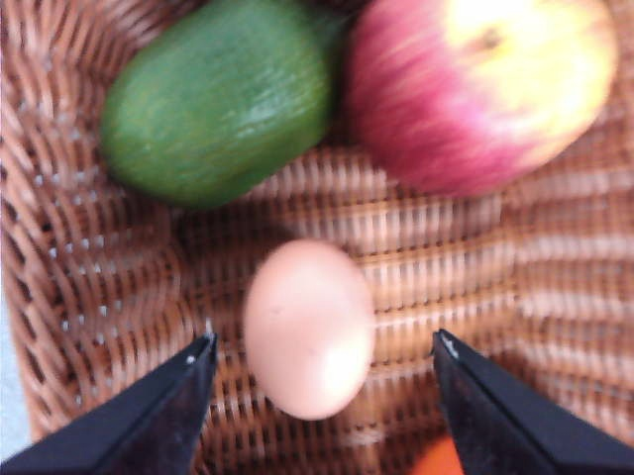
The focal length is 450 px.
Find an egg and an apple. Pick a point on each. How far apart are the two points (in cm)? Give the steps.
Egg: at (309, 309), depth ~ 13.9 cm
Apple: at (468, 91), depth ~ 11.1 cm
Offset in the image plane ~ 7.1 cm
Depth offset = 13.9 - 11.1 = 2.8 cm
Straight-line distance = sqrt(offset in the image plane**2 + depth offset**2) = sqrt(7.1**2 + 2.8**2) = 7.6 cm
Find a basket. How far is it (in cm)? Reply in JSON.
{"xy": [117, 274], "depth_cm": 14.3}
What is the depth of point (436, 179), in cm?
13.3
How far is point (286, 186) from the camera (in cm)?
17.6
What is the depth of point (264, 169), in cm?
14.3
